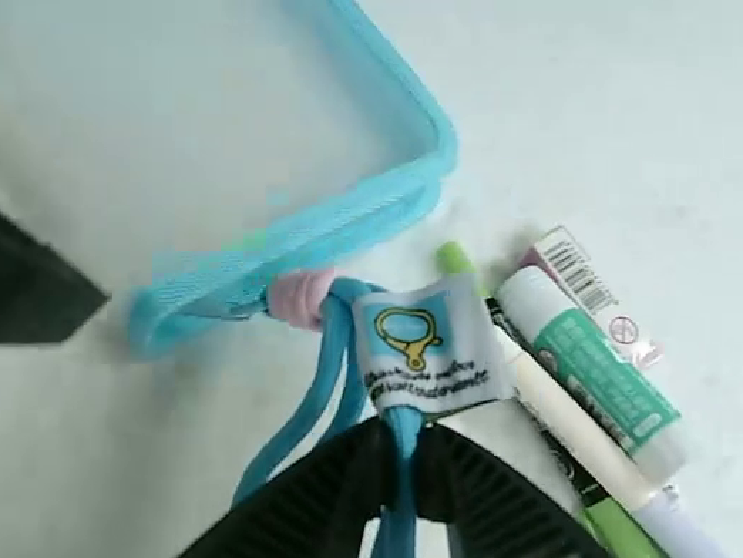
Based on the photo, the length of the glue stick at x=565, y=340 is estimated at 8.0 centimetres.
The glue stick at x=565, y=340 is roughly 1.9 centimetres across.
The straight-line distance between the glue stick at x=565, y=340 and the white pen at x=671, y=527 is 6.4 centimetres.
